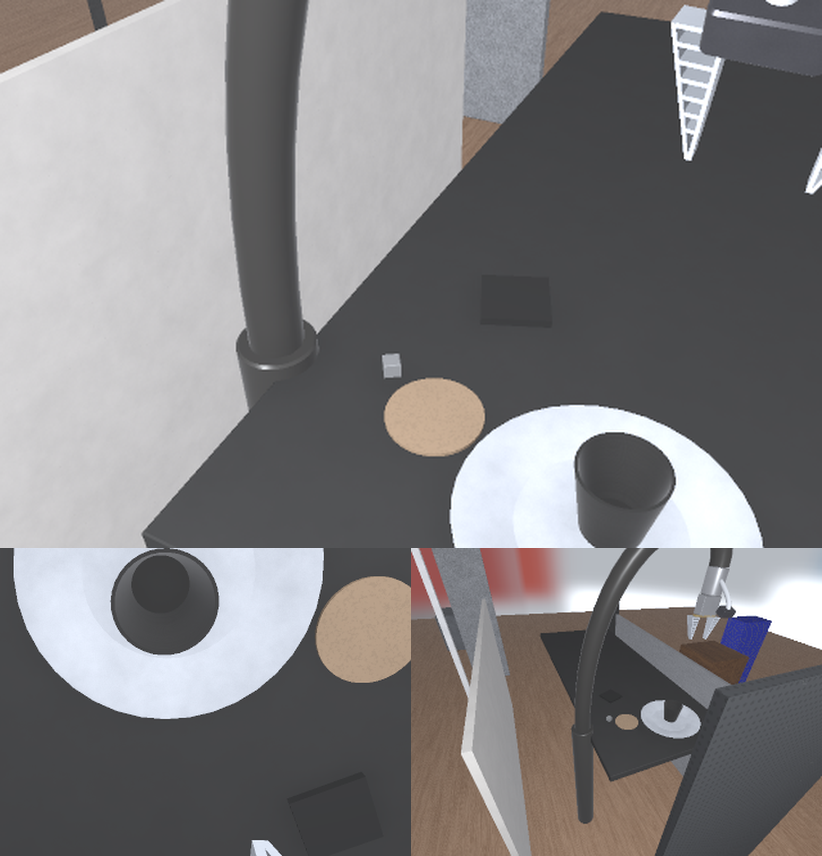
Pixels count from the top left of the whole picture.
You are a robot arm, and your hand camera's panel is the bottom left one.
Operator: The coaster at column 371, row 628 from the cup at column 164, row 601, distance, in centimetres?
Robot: 19 centimetres
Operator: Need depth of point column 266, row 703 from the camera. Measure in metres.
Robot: 0.53 metres
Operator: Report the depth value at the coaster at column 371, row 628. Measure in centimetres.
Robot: 51 centimetres
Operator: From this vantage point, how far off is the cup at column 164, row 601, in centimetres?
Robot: 47 centimetres
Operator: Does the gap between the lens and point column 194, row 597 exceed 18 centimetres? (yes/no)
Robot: yes
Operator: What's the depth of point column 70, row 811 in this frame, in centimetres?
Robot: 55 centimetres
